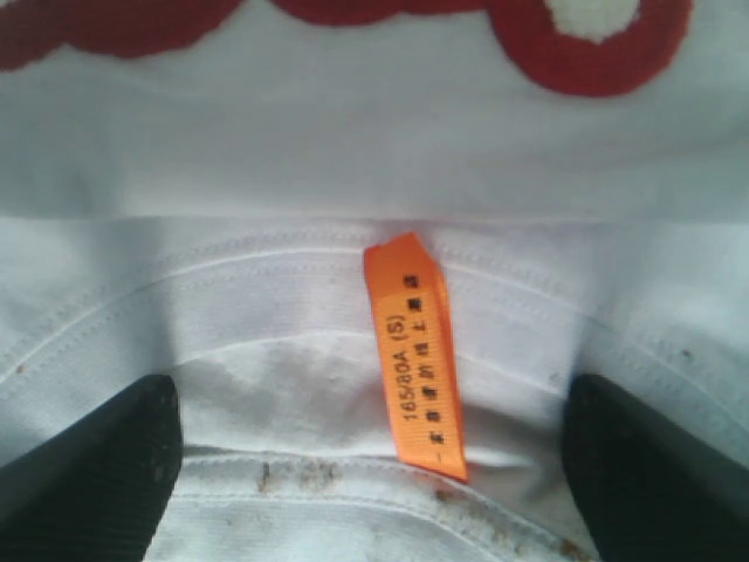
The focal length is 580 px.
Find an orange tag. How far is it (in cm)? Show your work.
Position in the image: (414, 353)
Opposite edges: (398, 237), (439, 473)
Span in pixels = sqrt((439 - 398)**2 + (473 - 237)**2) = 240 px
Actual span ~ 4.8 cm
Distance = focal length * actual span / span in pixels = 580 * 4.8 / 240 = 11.6 cm
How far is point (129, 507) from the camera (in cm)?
8.6
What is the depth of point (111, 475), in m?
0.084
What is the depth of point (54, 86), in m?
0.112
